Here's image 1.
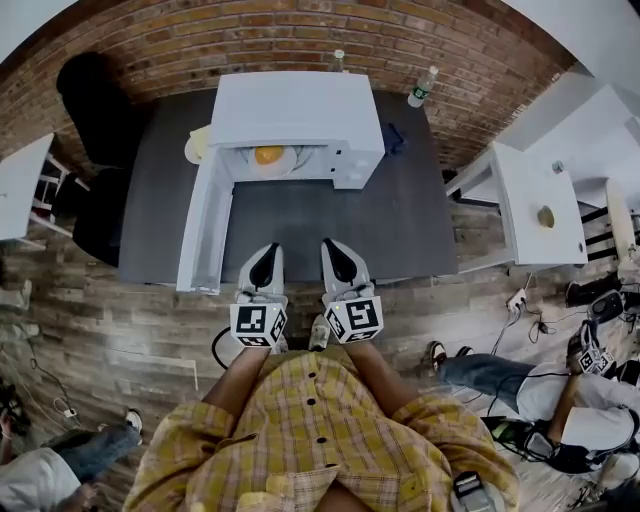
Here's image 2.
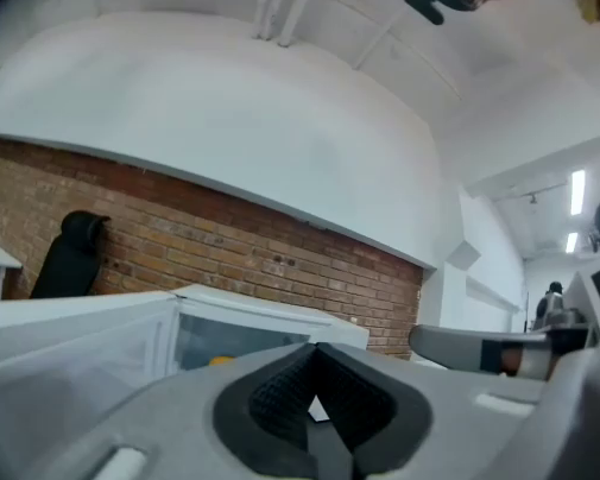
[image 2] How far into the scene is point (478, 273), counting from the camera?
52.8 in
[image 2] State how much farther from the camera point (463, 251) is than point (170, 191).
10.6 in
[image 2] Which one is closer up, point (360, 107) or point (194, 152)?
point (194, 152)
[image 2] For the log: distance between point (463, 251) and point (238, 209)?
60.8 in
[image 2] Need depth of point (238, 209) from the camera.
33.7 in
